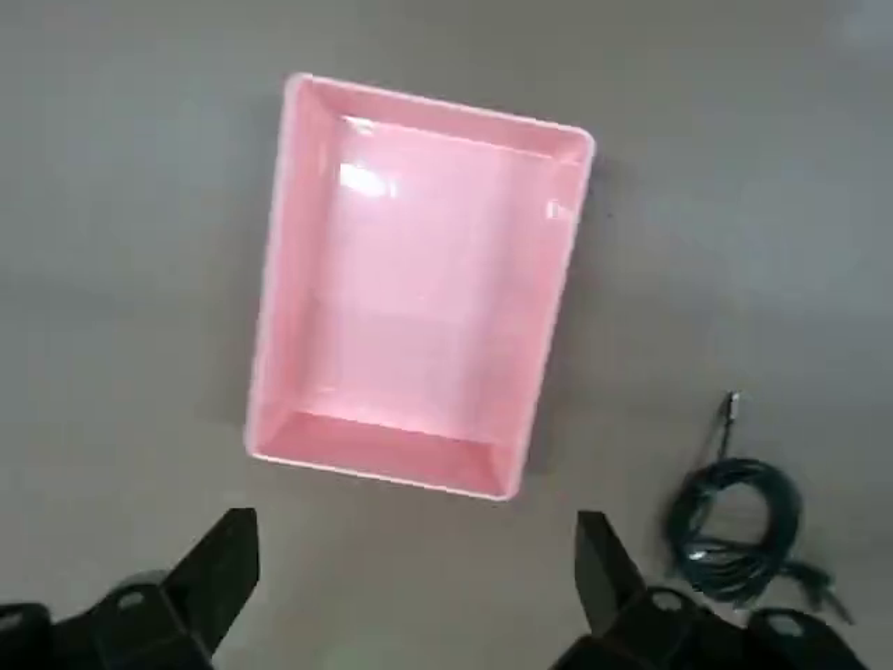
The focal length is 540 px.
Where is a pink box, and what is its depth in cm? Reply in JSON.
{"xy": [419, 279], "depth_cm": 53.1}
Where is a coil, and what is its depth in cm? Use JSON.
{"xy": [738, 515], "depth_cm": 58.5}
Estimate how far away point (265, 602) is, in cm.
60.7
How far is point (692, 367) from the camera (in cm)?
54.7
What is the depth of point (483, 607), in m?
0.61
